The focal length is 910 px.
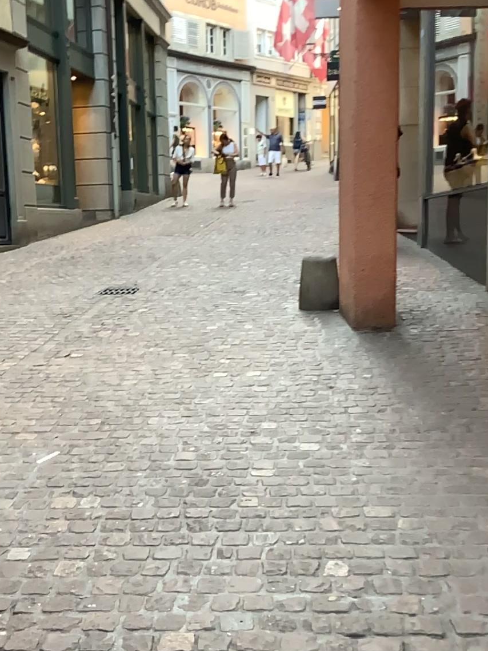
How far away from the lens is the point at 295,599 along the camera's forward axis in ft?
8.54

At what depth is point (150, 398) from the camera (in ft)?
15.4

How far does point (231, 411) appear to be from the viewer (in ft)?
14.6

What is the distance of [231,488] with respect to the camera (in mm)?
3470

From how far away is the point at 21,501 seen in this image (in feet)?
11.1

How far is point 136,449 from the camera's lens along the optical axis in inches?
155

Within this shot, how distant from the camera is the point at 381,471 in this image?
3584 mm

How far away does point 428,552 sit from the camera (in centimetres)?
287

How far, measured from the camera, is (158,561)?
9.43 ft
